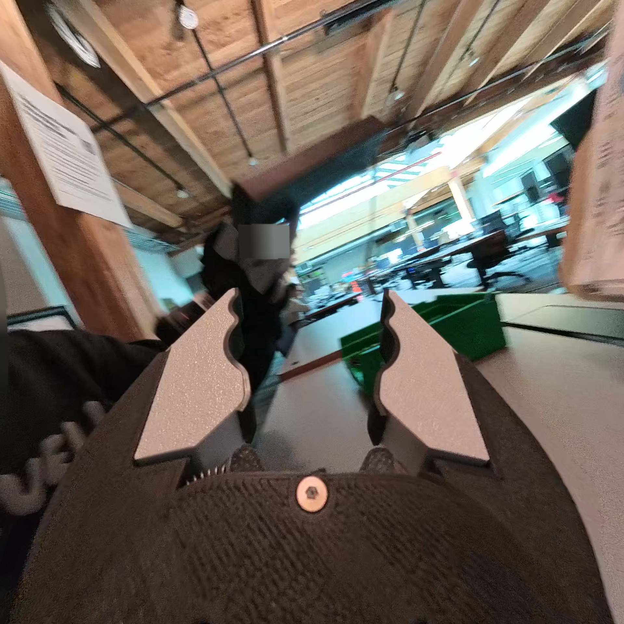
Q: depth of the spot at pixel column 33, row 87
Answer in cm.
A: 83.1cm
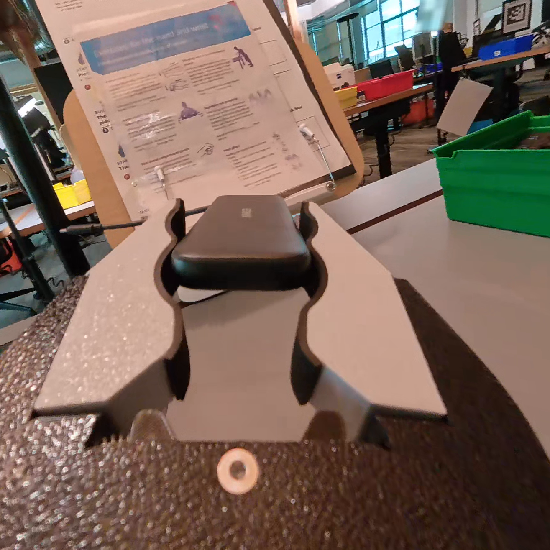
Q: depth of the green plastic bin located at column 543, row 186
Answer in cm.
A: 37.7cm
